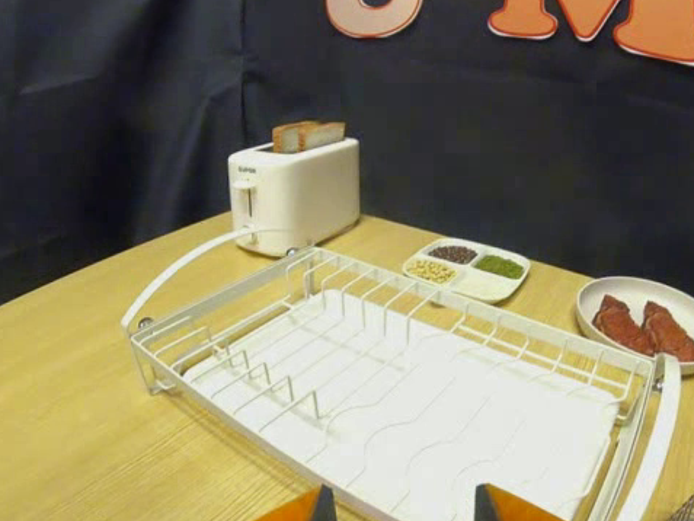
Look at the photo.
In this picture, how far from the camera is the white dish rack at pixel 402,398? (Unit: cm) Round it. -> approximately 39 centimetres
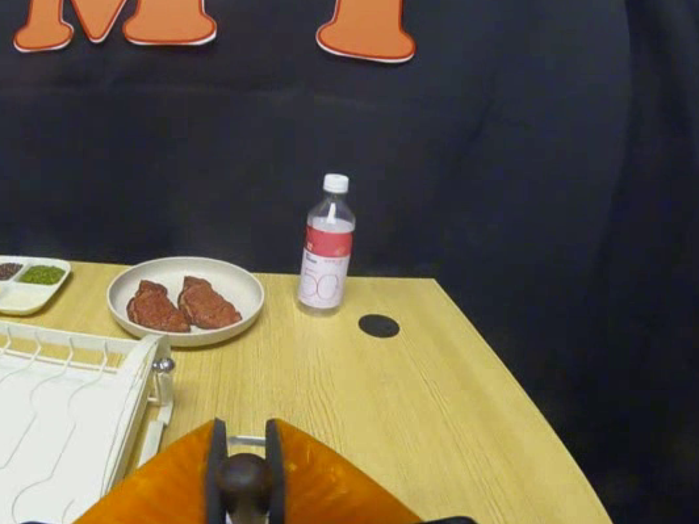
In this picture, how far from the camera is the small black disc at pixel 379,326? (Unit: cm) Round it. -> approximately 52 centimetres
